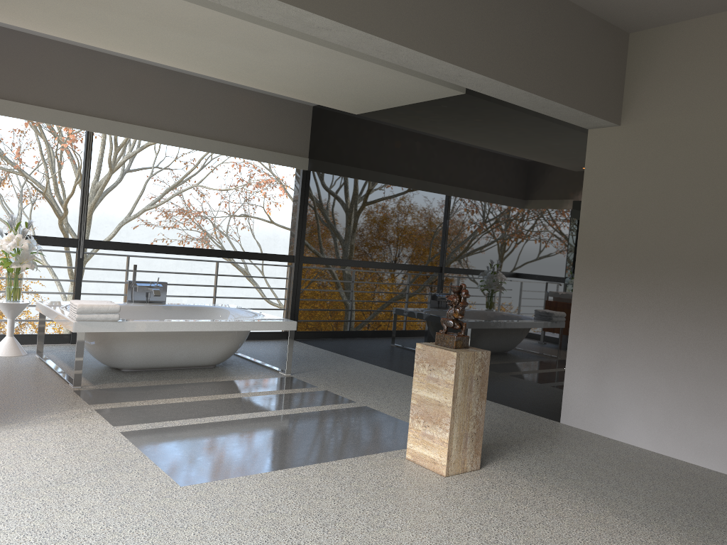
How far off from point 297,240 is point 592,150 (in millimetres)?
4145

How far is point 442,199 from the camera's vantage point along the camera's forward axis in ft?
20.1

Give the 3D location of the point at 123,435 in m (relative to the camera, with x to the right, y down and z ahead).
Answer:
(-1.42, 1.00, 3.72)

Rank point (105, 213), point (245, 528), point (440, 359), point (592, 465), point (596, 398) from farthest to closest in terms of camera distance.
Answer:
point (105, 213)
point (596, 398)
point (592, 465)
point (440, 359)
point (245, 528)

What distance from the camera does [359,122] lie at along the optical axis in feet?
23.7

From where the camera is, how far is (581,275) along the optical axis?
4892 mm

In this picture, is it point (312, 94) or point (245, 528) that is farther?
point (312, 94)

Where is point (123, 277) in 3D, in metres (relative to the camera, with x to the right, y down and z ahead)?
(-3.10, 0.15, 8.11)

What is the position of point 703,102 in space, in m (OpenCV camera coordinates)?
(2.29, -1.10, 4.24)

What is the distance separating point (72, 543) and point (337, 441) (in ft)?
6.05

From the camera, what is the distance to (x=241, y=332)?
19.0ft

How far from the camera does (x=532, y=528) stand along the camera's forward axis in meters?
2.91

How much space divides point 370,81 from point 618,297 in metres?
2.91

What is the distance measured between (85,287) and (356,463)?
5.48 metres

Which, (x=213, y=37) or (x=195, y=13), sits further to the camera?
(x=213, y=37)

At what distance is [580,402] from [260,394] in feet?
8.20

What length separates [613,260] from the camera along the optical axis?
4686mm

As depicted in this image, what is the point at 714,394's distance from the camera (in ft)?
13.4

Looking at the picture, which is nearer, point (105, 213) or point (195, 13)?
point (195, 13)

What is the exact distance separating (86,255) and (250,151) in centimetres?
1323

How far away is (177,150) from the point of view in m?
8.87

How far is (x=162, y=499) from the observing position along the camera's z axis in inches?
113

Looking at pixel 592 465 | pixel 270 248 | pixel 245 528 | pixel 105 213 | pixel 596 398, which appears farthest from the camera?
pixel 270 248
